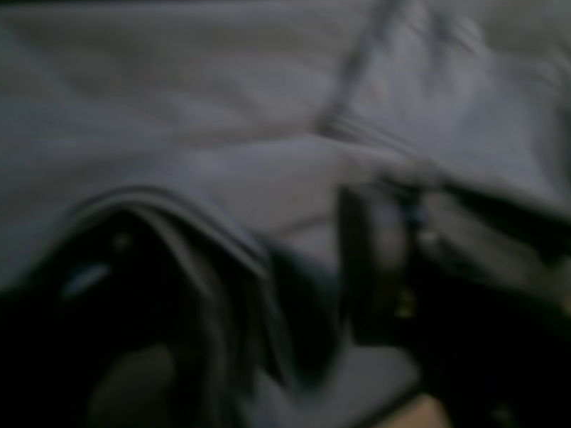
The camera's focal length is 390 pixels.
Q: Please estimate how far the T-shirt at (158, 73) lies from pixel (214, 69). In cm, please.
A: 2.1 cm.
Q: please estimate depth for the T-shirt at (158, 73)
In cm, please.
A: 13.8 cm.
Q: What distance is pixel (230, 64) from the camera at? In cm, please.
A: 14.9 cm.
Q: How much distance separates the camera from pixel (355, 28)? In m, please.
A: 0.173 m.
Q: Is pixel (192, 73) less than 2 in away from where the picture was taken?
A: No.
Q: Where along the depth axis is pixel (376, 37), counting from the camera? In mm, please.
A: 177 mm.
